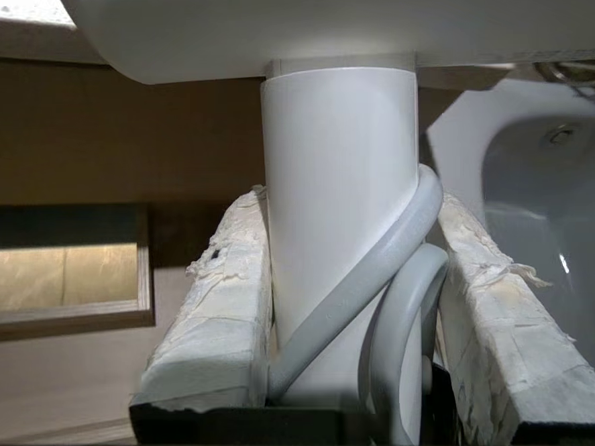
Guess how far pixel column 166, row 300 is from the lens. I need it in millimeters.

It's about 828 mm away.

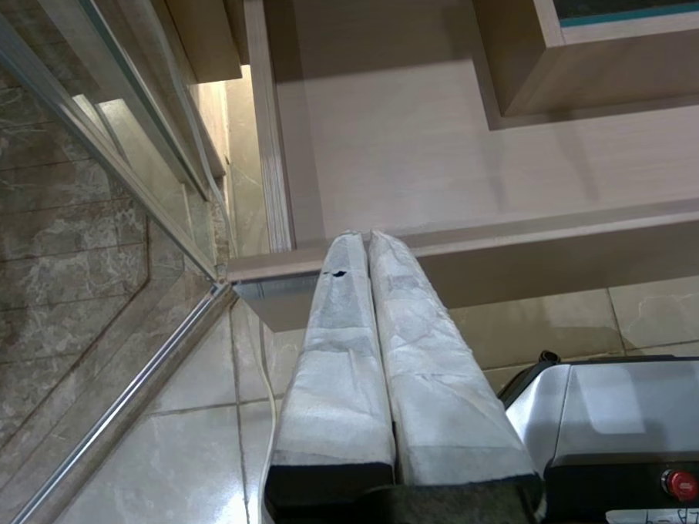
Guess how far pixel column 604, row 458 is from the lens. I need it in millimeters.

It's about 494 mm away.

